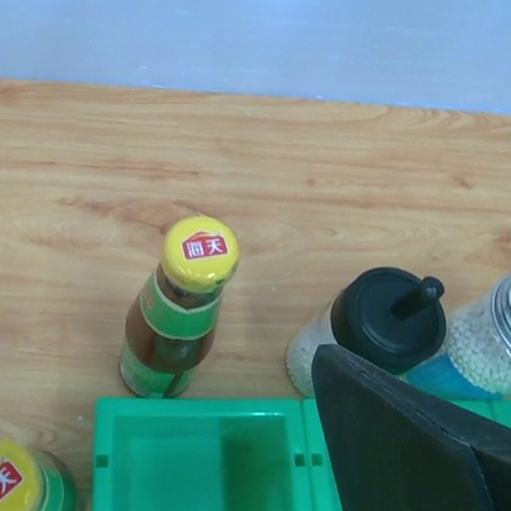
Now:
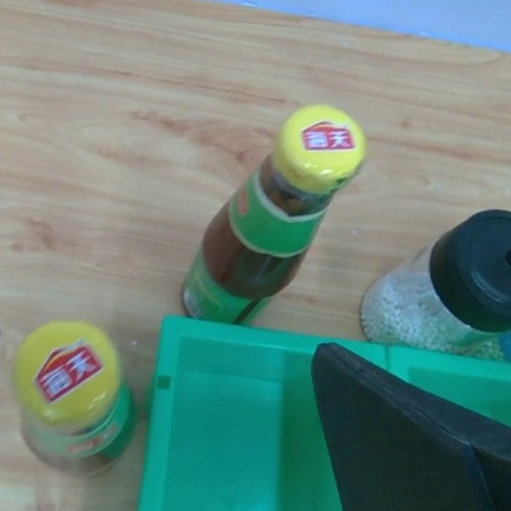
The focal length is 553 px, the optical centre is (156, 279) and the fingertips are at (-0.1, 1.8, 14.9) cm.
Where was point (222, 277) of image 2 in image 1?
[145, 358]
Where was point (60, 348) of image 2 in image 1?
out of view
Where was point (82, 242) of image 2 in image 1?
[22, 329]
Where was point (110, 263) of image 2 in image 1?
[50, 345]
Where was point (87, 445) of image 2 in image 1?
out of view
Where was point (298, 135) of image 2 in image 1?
[180, 246]
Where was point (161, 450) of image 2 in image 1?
out of view
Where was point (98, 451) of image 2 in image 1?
out of view
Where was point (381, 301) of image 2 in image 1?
[300, 351]
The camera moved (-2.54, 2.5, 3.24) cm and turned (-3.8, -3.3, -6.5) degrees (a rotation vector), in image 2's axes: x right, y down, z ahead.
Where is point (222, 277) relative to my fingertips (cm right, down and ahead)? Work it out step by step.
Match in image 1: (145, 358)
Lens distortion: small
Corrected for the turn = (145, 358) rotated by (3.8, 3.3, 6.5) degrees = (170, 321)
Shift in x = 170 - 222 = -52 px
Pixels from centre = 170 - 156 = 14 px
Depth = (focal length * move right - pixels from centre * move ahead) / shift = (553 * (-2.54) - 14 * 3.24) / (-52) = (-1404.62 - 45.36) / (-52) = -1449.98 / (-52) = 27.9 cm
Right of the camera = (x - centre x) * depth / focal length = (222 - 156) * 27.9 / 553 = 3.3 cm
Down from the camera = (y - centre y) * depth / focal length = (277 - 279) * 27.9 / 553 = -0.1 cm
Offset = (right, down, depth) - fingertips = (3.3, -0.1, 27.9) - (-0.1, 1.8, 14.9) = (3.4, -1.9, 13.0) cm
Between the fingers? no
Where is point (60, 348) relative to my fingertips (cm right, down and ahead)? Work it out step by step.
Match in image 1: out of view, so can't triangulate
Estimated depth: about 16.2 cm
Right of the camera = (x - centre x) * depth / focal length = (60 - 156) * 16.2 / 553 = -2.8 cm
Down from the camera = (y - centre y) * depth / focal length = (348 - 279) * 16.2 / 553 = 2.0 cm
Offset = (right, down, depth) - fingertips = (-2.8, 2.0, 16.2) - (-0.1, 1.8, 14.9) = (-2.7, 0.2, 1.3) cm
Between the fingers? maybe
